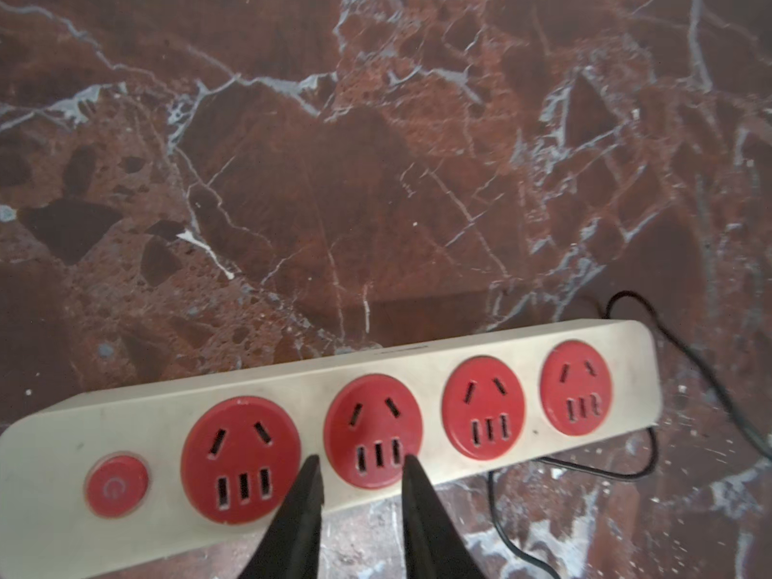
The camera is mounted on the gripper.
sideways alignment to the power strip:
Left 72 millimetres
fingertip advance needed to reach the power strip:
7 millimetres
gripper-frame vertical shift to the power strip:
Up 8 millimetres
